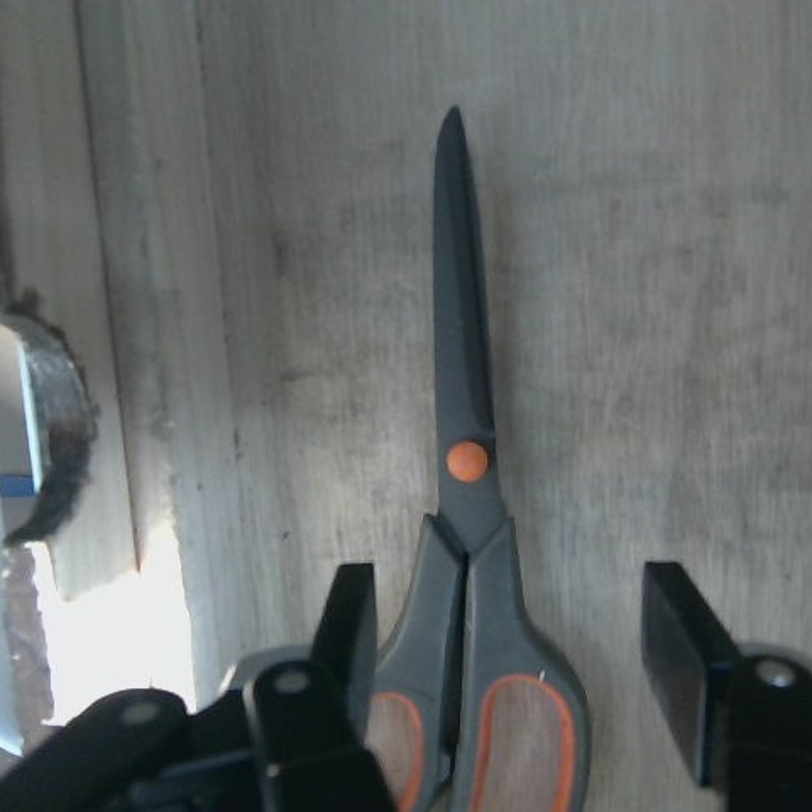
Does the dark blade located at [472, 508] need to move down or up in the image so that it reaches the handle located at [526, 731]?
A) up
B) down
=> B
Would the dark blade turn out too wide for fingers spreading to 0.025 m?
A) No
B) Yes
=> A
